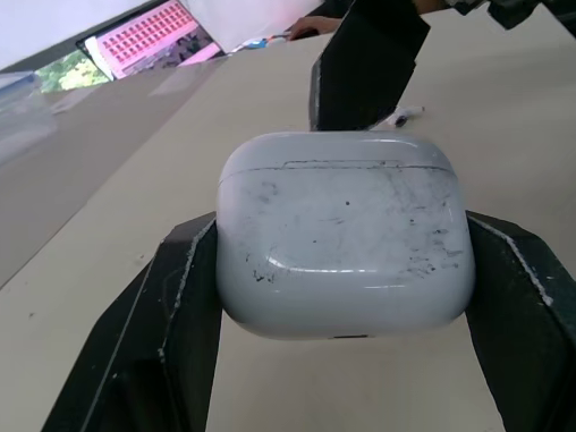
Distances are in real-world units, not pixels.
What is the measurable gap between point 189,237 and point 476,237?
0.056m

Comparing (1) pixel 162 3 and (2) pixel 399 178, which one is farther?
(1) pixel 162 3

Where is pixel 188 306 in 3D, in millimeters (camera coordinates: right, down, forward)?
(-16, 15, 73)

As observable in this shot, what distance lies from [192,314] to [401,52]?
114mm

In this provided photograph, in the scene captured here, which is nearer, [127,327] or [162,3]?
[127,327]

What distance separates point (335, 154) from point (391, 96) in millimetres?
64

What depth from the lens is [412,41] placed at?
0.480ft

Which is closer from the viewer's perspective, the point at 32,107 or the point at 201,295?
the point at 201,295

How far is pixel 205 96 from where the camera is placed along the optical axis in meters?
0.501

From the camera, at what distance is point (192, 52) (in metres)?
1.094

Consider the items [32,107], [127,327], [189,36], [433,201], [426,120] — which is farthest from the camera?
[189,36]

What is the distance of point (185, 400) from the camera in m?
0.067

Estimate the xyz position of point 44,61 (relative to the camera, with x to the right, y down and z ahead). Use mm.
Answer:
(-512, -325, 941)

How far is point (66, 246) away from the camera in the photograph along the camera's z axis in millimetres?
308

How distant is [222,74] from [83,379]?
21.13 inches

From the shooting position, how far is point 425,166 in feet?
0.301

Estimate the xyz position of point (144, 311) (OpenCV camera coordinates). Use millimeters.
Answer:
(-21, 14, 68)

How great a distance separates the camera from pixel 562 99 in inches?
11.29

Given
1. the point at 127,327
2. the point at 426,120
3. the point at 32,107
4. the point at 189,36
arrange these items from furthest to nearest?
1. the point at 189,36
2. the point at 32,107
3. the point at 426,120
4. the point at 127,327

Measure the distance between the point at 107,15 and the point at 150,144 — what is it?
841 millimetres

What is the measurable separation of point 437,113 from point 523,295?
27.0 cm

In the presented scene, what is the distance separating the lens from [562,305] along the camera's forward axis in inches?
2.49

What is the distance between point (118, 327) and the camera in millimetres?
67
